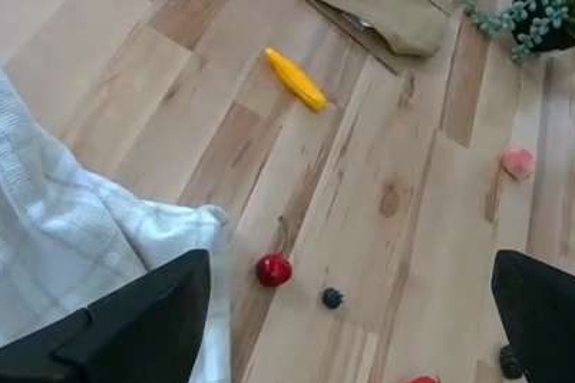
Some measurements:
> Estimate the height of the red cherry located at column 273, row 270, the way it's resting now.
Around 21 mm.
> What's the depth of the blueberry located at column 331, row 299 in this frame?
Around 333 mm.
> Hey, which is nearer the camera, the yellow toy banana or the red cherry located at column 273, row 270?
The red cherry.
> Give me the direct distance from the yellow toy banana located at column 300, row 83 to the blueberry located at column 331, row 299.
Around 173 mm.
